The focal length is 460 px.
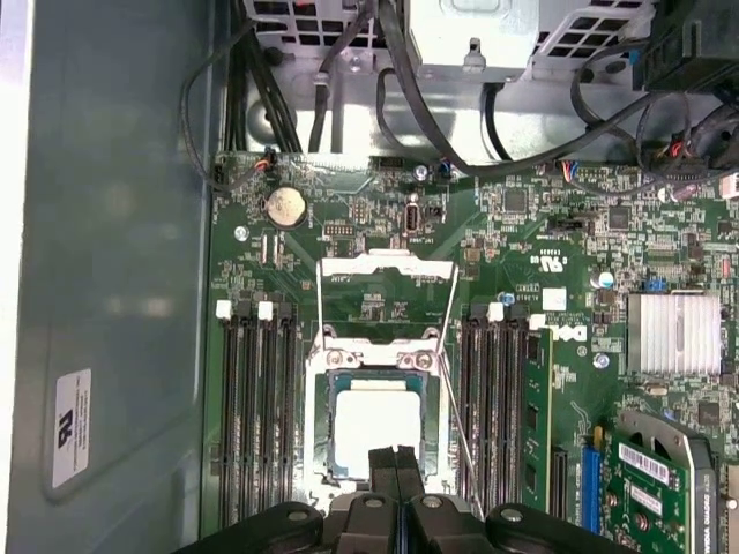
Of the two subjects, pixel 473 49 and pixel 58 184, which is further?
pixel 473 49

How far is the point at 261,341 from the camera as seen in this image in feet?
0.78

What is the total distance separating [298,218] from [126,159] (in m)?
0.09

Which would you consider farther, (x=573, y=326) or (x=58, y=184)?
(x=573, y=326)

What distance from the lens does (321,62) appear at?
264 millimetres

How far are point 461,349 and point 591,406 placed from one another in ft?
0.26

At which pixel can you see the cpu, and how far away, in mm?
(375, 431), 232 mm

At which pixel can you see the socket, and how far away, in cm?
[333, 429], 23.4 cm

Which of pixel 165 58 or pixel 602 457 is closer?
pixel 165 58

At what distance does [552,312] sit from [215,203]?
0.623 ft

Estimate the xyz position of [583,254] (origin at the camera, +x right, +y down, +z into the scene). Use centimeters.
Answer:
(11.8, -1.5, 24.8)

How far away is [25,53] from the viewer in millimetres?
109

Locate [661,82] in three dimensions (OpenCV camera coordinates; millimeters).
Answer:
(128, -87, 197)

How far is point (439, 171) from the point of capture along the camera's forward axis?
0.23 m

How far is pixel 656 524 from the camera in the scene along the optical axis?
19.0cm

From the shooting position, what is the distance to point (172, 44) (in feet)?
0.63

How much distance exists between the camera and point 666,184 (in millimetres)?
251

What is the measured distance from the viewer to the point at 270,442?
237 mm

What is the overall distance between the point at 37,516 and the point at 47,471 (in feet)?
0.03
